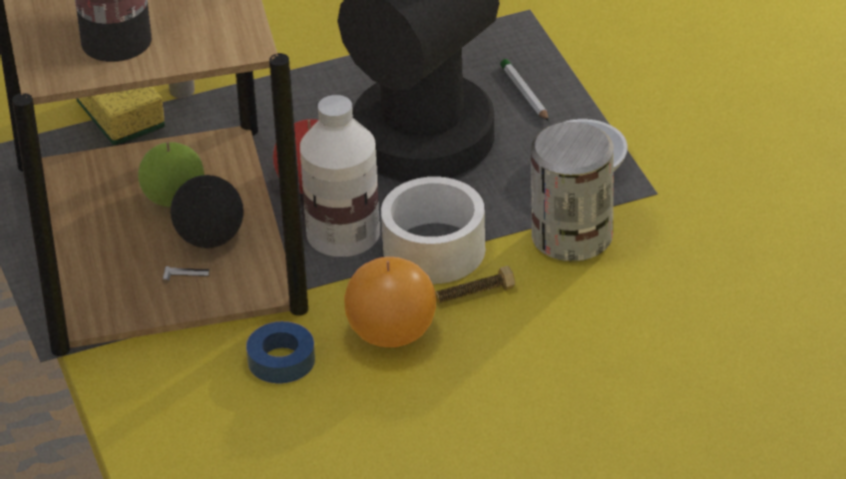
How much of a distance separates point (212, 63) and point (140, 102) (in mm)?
373

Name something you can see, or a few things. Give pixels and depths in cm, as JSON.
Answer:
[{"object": "can", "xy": [572, 191], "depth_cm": 265.4}, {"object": "pencil", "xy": [524, 88], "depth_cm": 289.6}]

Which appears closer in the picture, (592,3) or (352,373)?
(352,373)

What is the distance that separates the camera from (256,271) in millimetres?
2706

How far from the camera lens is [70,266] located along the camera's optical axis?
2719 mm

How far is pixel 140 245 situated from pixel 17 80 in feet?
0.638

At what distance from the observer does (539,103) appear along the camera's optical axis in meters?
2.877

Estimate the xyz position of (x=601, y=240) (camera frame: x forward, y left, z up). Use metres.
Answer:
(2.705, -0.161, -0.001)

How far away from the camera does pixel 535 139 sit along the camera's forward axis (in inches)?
105.38

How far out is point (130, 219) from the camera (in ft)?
9.081

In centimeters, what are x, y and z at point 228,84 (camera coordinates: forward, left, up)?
(293.2, 19.0, 15.2)

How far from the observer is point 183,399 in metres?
2.595

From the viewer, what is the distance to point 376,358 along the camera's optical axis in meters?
2.626

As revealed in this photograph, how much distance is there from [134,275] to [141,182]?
0.099 metres

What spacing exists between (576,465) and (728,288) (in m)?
0.262

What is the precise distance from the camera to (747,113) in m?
2.871

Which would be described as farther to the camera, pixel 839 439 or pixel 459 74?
pixel 459 74

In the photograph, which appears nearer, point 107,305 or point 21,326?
point 107,305
